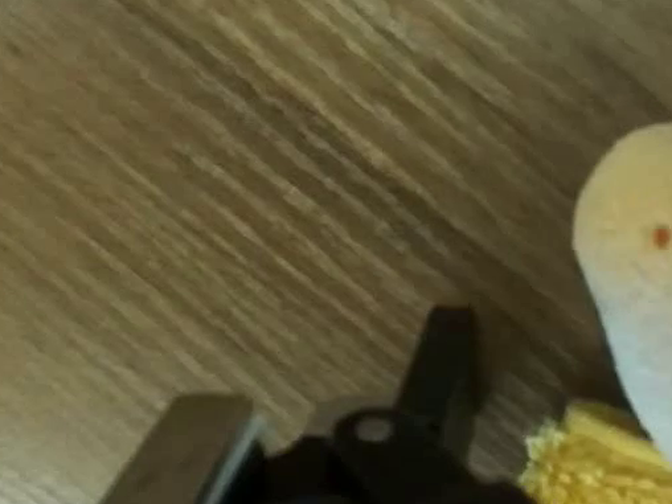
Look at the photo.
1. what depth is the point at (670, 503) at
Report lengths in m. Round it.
0.14 meters
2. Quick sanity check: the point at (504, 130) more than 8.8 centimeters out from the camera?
yes
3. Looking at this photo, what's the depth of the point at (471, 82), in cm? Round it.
15 centimeters
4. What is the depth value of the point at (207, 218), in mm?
170 millimeters
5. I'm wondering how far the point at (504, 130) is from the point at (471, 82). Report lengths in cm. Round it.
1 centimeter
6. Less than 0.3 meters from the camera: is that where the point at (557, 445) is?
yes
